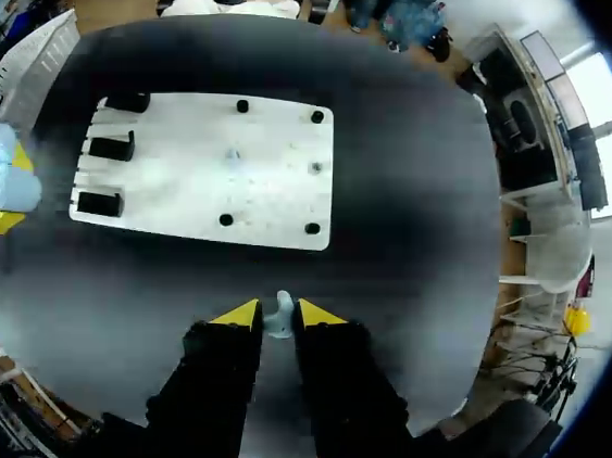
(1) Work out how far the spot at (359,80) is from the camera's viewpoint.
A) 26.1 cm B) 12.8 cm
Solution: A)
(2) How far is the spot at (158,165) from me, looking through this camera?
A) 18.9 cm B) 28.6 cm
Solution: A)
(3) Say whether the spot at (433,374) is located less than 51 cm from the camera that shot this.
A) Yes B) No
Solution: A)
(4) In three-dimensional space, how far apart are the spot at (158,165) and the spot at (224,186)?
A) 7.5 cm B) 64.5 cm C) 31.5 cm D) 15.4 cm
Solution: A)
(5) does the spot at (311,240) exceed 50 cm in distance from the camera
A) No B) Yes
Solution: A)
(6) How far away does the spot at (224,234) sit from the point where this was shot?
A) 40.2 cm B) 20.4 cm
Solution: B)
